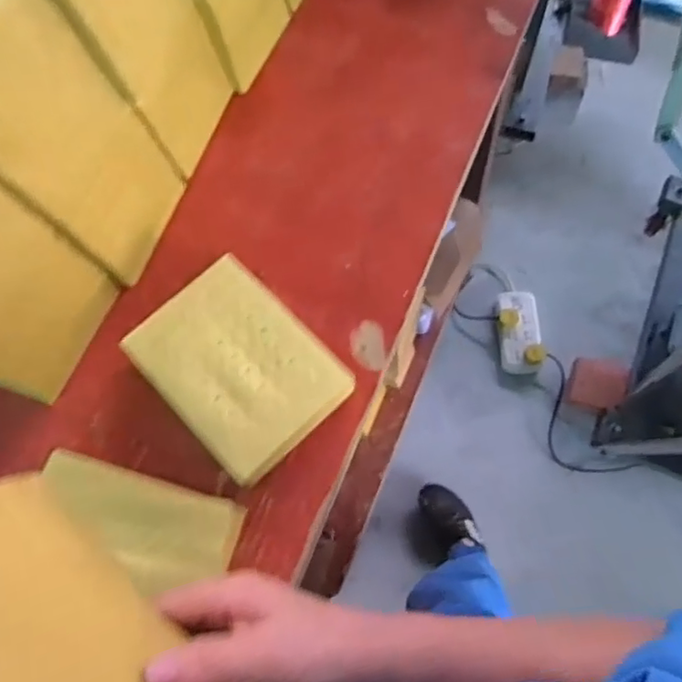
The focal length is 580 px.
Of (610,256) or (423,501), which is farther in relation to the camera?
(610,256)

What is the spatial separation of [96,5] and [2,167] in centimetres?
13.7

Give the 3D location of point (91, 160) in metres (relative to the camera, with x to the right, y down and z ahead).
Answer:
(-0.194, -0.143, 0.475)

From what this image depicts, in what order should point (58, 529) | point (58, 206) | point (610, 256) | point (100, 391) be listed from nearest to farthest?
point (58, 529) < point (58, 206) < point (100, 391) < point (610, 256)

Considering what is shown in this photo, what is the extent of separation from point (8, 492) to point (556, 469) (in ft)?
3.957

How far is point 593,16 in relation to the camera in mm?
1397

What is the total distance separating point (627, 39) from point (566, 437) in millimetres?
1034

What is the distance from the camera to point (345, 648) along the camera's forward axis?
1.040ft

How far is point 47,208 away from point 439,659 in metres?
0.410

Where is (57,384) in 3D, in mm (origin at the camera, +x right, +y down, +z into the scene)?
(-243, 37, 526)

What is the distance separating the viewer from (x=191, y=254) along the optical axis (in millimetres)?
562

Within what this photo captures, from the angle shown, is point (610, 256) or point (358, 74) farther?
point (610, 256)

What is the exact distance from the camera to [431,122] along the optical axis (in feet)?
1.882

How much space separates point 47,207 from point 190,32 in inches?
8.54

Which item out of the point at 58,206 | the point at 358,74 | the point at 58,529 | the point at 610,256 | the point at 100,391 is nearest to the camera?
the point at 58,529

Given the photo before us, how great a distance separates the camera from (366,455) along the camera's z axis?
0.983 m

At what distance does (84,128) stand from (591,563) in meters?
1.262

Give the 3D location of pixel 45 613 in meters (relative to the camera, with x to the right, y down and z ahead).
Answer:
(-0.135, 0.126, 0.281)

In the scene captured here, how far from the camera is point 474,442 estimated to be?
1322 millimetres

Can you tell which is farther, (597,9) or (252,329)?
(597,9)

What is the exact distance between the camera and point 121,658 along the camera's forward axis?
28.6 cm

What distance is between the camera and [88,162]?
474 millimetres

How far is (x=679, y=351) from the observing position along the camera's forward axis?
0.973 metres
